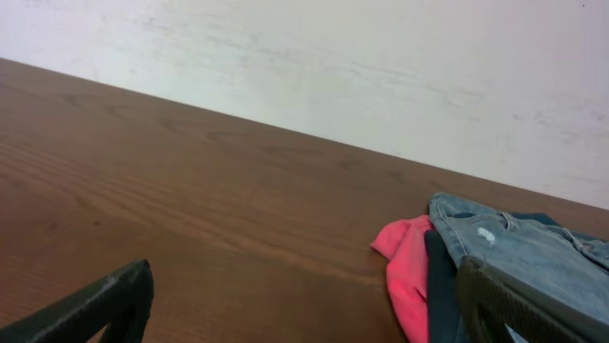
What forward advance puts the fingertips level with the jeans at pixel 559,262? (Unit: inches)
approx. 8 in

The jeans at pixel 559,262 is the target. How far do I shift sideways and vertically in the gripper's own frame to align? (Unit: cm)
28 cm right, then 16 cm down

